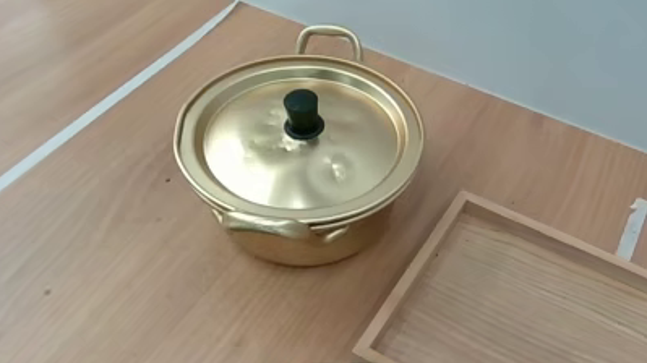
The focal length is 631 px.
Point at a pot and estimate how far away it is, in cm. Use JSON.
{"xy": [297, 152], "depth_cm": 41.8}
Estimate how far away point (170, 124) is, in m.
0.535
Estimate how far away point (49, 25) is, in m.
0.609
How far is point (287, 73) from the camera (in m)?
0.478
